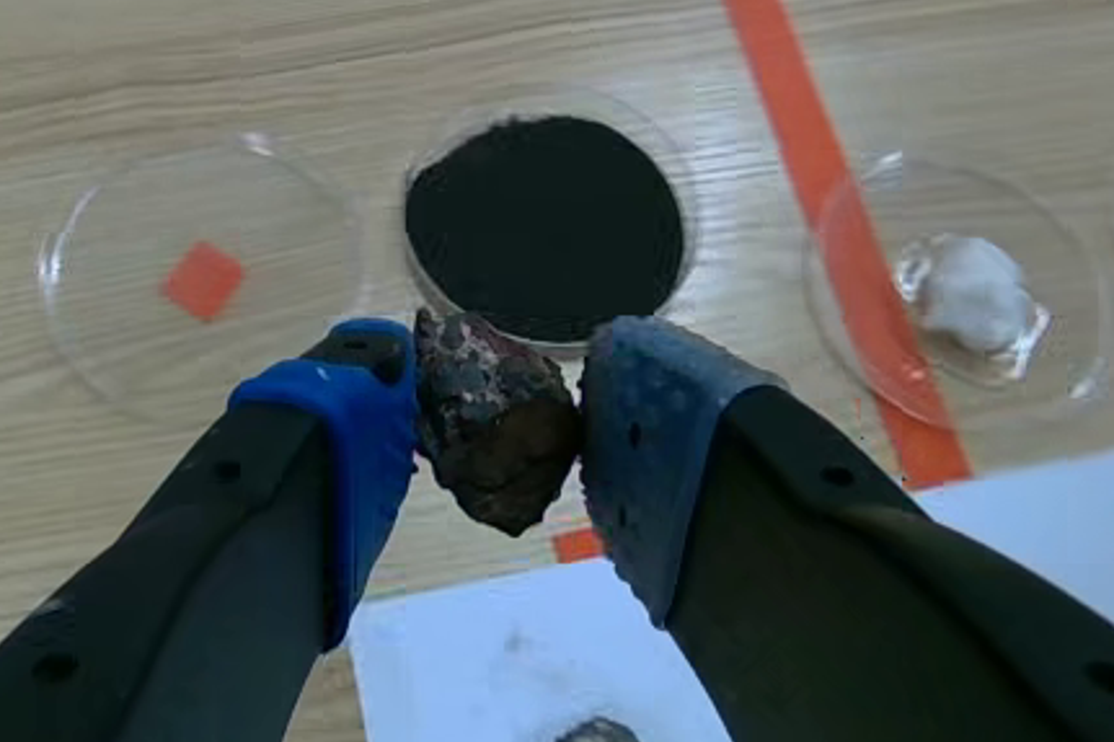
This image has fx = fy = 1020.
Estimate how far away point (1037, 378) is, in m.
0.30
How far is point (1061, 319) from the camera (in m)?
0.30
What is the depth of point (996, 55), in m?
0.34
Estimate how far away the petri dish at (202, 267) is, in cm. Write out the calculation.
True size ≈ 9.2 cm
Opposite edges: (69, 363), (319, 179)
Size in the image = √((319 - 69)² + (363 - 179)²) = 310 px
Distance = focal length · true size / size in the image = 1020 · 9.2 / 310 = 30.3 cm
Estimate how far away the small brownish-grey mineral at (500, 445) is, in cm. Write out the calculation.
True size ≈ 2.9 cm
Opposite edges: (495, 328), (504, 530)
Size in the image = √((504 - 495)² + (530 - 328)²) = 202 px
Distance = focal length · true size / size in the image = 1020 · 2.9 / 202 = 14.6 cm
